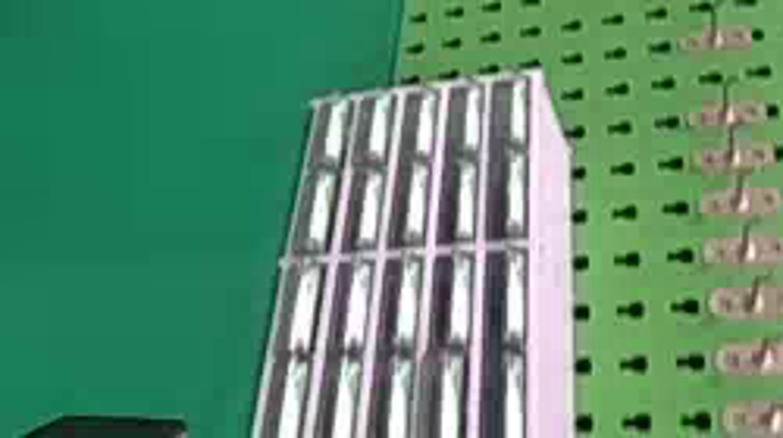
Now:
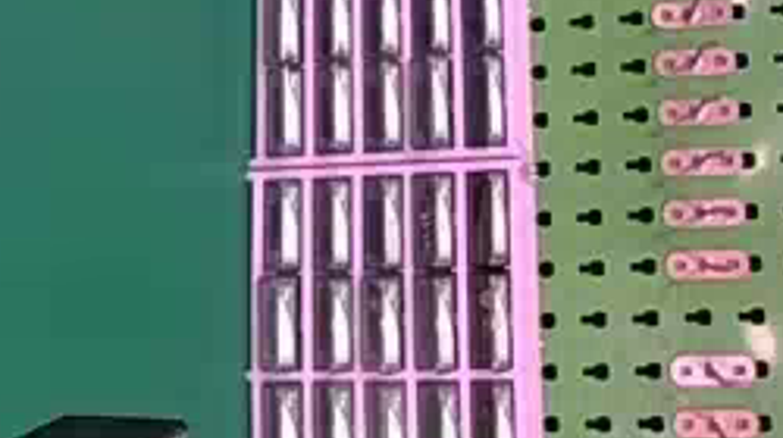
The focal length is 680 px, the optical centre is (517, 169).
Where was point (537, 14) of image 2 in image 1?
[581, 301]
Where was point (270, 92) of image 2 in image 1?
[274, 387]
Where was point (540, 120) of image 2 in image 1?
[582, 423]
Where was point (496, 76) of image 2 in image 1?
[517, 378]
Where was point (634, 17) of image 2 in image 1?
[688, 305]
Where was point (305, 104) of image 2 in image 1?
[308, 402]
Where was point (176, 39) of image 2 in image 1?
[172, 329]
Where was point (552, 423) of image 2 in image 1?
out of view
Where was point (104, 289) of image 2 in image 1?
out of view
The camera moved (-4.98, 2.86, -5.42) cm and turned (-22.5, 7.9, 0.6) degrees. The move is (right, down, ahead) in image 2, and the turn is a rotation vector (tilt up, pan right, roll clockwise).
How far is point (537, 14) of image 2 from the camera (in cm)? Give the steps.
Match in image 1: (581, 301)
Lens distortion: small
Without the rotation = (581, 301) rotated by (22.5, -7.9, -0.6) degrees = (486, 30)
Disparity in x = 486 - 537 = -51 px
Pixels from centre = 486 - 517 = -31 px
Depth = (focal length * move right - pixels from centre * move ahead) / disparity = (680 * (-4.98) - (-31) * (-5.42)) / (-51) = (-3386.4 - 168.02) / (-51) = -3554.42 / (-51) = 69.7 cm
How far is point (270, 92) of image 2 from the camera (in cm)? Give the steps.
Match in image 1: (274, 387)
Lens distortion: small
Without the rotation = (274, 387) rotated by (22.5, -7.9, -0.6) degrees = (177, 120)
Disparity in x = 177 - 270 = -93 px
Pixels from centre = 177 - 517 = -340 px
Depth = (focal length * move right - pixels from centre * move ahead) / disparity = (680 * (-4.98) - (-340) * (-5.42)) / (-93) = (-3386.4 - 1842.8) / (-93) = -5229.2 / (-93) = 56.2 cm
